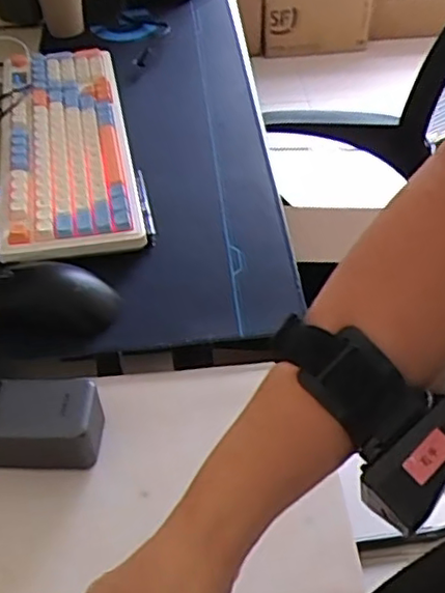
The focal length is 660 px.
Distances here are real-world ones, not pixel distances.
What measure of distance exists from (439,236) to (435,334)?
0.044 metres

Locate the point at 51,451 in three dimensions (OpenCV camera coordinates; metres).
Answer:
(-0.129, 0.117, 0.496)

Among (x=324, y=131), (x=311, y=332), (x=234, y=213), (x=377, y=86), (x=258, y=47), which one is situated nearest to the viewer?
(x=311, y=332)

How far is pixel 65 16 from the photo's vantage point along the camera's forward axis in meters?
1.074

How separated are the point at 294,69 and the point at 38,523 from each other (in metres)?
2.387

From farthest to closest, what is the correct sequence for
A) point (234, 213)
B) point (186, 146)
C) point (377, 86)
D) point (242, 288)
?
point (377, 86), point (186, 146), point (234, 213), point (242, 288)

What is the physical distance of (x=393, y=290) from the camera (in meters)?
0.292

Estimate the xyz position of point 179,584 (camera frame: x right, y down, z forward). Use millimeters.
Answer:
(-18, 122, 278)

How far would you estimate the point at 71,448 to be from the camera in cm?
49.0

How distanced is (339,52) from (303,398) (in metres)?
2.565

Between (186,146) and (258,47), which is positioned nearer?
(186,146)

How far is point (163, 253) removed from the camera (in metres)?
0.680

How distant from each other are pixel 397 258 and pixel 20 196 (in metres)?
0.495

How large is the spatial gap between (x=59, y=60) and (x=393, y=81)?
1.707 meters

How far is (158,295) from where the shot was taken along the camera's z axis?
2.072ft

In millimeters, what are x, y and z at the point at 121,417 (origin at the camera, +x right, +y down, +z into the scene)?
(-84, 101, 548)

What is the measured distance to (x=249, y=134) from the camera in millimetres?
826

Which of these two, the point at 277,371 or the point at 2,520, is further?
the point at 2,520

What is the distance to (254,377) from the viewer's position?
0.573 m

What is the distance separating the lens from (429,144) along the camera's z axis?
105.2cm

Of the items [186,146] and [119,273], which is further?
[186,146]

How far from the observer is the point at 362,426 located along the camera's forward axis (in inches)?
11.63

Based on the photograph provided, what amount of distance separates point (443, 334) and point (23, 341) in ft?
1.288
